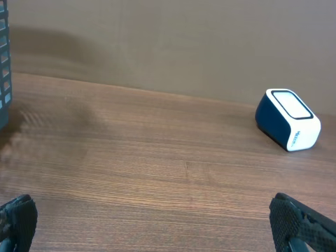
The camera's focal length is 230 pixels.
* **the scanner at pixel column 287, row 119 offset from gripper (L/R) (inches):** right: 10.3
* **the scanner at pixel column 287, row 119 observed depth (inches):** 17.6
